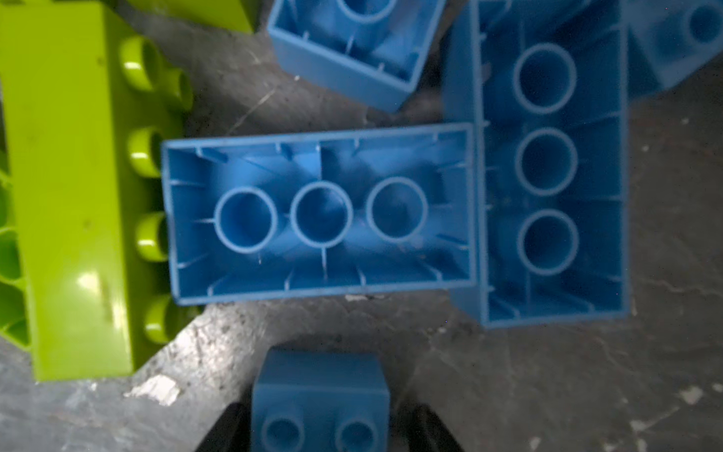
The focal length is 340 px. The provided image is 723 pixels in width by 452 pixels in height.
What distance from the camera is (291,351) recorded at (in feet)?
0.304

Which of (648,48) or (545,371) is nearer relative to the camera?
(648,48)

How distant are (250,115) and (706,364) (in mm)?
146

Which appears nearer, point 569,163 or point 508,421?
point 569,163

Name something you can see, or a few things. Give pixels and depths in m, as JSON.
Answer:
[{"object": "stud-up blue brick", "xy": [320, 446], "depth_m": 0.075}]

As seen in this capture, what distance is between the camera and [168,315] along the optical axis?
6.5cm

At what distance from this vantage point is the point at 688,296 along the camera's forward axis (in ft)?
0.346

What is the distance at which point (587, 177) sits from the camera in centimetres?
8.1

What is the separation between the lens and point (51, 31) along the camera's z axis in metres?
0.054

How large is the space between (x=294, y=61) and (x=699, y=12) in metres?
0.085

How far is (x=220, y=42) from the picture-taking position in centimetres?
8.5

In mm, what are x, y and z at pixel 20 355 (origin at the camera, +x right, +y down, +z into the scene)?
(-96, 34, 86)

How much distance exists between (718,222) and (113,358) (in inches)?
6.12

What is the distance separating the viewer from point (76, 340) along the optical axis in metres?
0.058

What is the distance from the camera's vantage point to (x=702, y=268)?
105 millimetres

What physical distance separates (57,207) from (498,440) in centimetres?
12.3

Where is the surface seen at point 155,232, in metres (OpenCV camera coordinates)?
(-0.040, 0.001, 0.061)
